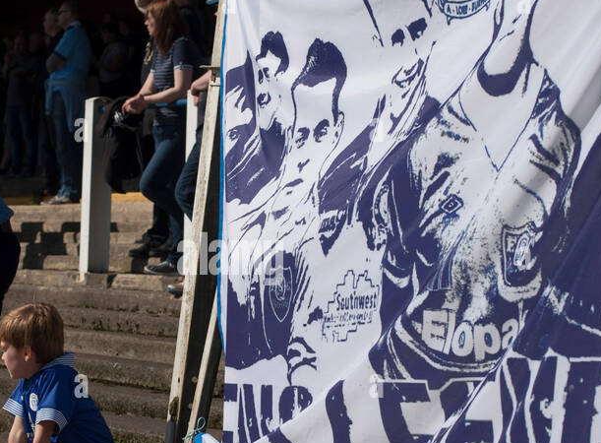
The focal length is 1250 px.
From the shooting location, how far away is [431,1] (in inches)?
122

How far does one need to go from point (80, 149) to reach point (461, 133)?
8440 millimetres

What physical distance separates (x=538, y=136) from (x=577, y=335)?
438 mm

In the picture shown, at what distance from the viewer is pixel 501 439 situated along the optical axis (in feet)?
8.61

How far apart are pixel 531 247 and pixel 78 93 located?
902 centimetres

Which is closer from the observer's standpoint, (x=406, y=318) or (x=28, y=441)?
(x=406, y=318)

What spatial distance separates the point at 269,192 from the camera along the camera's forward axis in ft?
11.9

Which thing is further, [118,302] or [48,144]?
[48,144]

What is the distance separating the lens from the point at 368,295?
10.3 feet

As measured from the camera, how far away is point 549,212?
2.60 meters

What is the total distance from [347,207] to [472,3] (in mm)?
621

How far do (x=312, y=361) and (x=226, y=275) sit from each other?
0.56 metres

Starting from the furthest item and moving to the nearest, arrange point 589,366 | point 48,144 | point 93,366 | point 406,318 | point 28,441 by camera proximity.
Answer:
point 48,144 → point 93,366 → point 28,441 → point 406,318 → point 589,366

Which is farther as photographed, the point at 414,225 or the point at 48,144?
the point at 48,144

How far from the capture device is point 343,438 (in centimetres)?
311

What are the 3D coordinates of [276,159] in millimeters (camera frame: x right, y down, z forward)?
(-69, -177, 3625)

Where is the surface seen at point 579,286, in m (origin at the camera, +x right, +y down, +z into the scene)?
(0.55, 0.13, 2.50)

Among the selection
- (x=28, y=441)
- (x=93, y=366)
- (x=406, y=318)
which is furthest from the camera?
(x=93, y=366)

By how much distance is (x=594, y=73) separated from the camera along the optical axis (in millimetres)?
2547

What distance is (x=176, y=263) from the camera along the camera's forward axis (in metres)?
7.54

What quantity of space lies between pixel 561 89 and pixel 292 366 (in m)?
1.17

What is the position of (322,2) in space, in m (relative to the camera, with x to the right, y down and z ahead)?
(0.06, -0.61, 3.55)

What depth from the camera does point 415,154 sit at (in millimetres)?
3036
